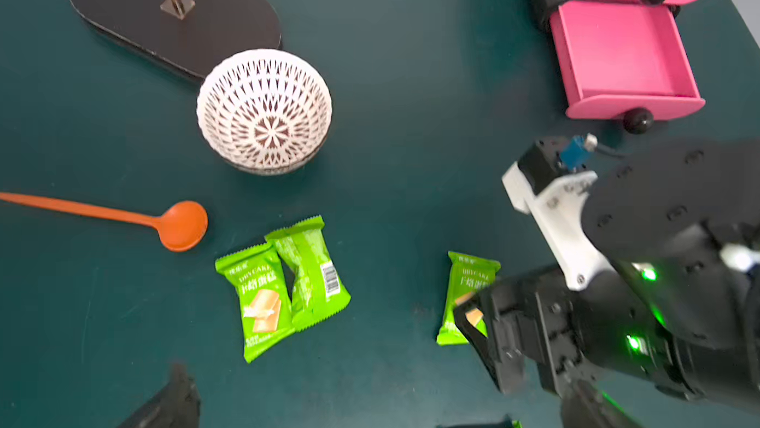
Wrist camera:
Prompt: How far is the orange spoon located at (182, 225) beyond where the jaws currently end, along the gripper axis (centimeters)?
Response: 20.7 centimeters

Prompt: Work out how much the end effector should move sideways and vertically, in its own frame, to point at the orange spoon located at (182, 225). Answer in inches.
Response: 6.8 inches to the left, then 3.1 inches down

